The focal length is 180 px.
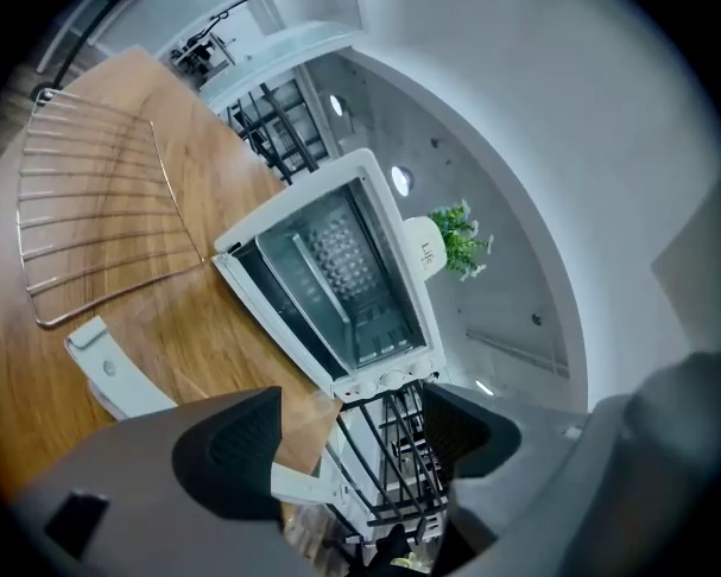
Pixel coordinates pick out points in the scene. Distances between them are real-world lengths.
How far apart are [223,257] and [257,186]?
16.87 inches

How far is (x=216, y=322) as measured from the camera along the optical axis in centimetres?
19.5

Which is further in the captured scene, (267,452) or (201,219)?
(201,219)

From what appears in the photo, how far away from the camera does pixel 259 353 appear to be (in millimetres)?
245

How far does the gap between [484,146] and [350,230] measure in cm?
145.9

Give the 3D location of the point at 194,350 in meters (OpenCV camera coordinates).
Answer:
(-0.182, 0.068, 0.147)

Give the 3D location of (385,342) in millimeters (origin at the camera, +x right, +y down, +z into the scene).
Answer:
(58, 124, 399)

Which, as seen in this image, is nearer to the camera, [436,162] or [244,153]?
[244,153]

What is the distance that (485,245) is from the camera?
1.006 ft

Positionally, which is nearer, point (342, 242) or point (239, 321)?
point (239, 321)

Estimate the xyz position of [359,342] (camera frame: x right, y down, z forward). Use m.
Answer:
(-0.003, 0.136, 0.438)

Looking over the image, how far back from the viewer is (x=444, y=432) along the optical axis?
0.198ft

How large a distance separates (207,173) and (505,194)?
1737 millimetres

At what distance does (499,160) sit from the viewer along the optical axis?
0.977m

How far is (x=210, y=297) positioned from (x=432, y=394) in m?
0.273

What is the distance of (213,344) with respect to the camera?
0.574ft

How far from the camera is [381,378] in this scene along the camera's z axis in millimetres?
353

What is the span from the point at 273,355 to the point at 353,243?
0.346m

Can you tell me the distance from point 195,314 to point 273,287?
0.434 feet

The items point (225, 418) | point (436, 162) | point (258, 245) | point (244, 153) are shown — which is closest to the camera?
point (225, 418)

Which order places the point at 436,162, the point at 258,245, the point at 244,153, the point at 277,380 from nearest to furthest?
the point at 258,245 < the point at 277,380 < the point at 244,153 < the point at 436,162

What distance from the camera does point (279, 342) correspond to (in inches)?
10.66

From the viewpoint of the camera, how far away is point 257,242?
21.1cm
